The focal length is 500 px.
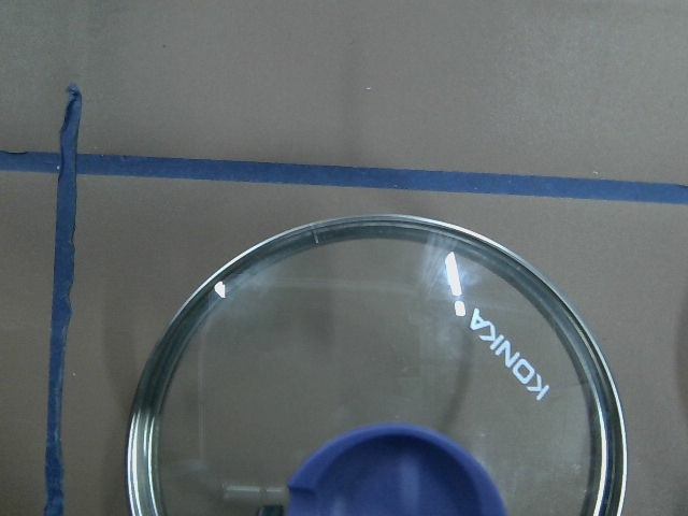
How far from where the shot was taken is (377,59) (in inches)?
9.63

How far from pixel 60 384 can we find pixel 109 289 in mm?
52

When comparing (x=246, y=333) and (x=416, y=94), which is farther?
(x=416, y=94)

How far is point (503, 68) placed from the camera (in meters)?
0.246

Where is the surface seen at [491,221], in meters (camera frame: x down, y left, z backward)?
(-0.019, -0.072, -0.246)

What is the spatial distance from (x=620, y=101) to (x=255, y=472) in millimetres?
247

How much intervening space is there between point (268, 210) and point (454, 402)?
0.408 feet

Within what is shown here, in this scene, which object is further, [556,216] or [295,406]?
[556,216]

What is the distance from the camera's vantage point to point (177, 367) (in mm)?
212

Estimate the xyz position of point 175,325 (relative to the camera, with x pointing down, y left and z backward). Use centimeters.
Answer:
(2.7, 7.0, -20.9)

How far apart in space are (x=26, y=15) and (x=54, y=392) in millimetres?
185

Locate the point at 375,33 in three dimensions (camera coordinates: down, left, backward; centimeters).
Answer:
(-11.1, -1.5, -24.4)

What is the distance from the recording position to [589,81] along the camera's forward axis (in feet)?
0.809

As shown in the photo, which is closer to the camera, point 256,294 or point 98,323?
point 256,294

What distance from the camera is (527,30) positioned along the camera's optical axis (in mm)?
246

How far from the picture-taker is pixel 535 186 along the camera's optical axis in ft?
0.809

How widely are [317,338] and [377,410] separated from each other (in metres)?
0.042

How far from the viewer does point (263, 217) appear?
0.244 m

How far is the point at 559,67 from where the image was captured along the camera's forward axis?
9.69 inches

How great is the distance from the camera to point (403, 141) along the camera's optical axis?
24.5 centimetres
